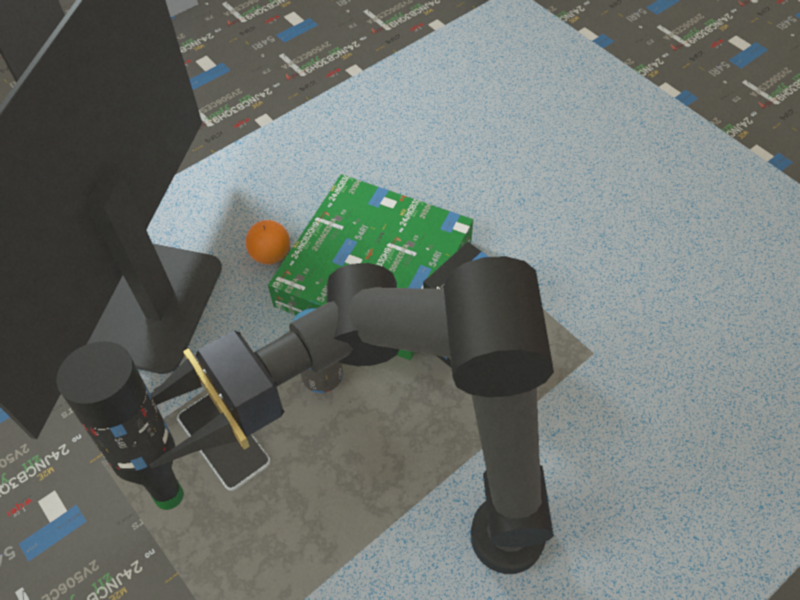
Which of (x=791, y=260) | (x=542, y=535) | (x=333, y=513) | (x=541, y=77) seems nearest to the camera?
(x=542, y=535)

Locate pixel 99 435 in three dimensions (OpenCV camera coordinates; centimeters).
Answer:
(-25.0, 11.3, 66.8)

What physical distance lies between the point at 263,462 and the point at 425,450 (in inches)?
8.82

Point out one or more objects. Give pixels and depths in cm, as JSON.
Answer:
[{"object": "monitor", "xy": [84, 208], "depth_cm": 100.8}]

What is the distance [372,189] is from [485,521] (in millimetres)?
558

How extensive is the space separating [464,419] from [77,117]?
642 mm

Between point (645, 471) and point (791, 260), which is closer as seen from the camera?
point (645, 471)

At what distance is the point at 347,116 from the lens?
1.477 metres

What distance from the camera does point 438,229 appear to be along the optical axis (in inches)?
49.28

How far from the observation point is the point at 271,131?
4.785ft

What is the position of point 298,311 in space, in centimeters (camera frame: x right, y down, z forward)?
(-15.5, 1.8, 122.5)

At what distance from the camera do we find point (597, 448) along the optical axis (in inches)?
43.90

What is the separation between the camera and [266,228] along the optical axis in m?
1.253

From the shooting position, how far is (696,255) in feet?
4.241

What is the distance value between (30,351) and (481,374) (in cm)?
62.5

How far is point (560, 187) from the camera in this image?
54.15 inches

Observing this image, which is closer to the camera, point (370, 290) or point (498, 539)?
point (370, 290)

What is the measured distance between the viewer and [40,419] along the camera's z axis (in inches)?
39.45
